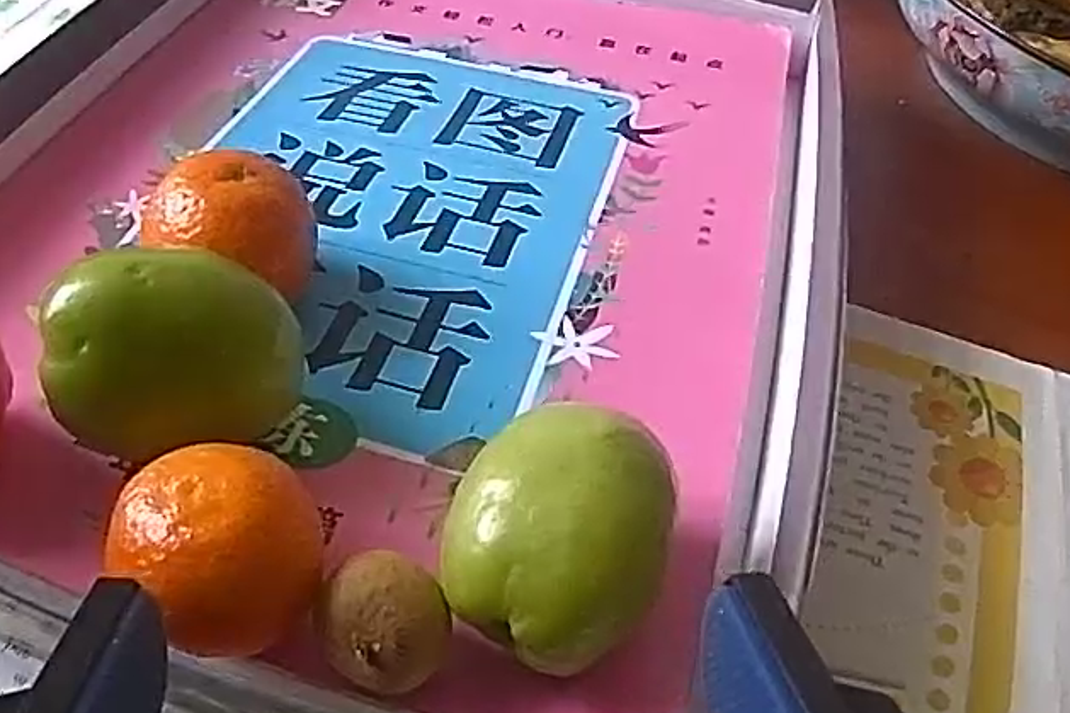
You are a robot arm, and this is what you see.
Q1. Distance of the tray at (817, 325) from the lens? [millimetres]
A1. 220 millimeters

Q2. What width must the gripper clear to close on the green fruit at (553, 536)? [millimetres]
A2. 38 millimeters

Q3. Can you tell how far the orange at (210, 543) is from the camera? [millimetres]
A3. 164 millimeters

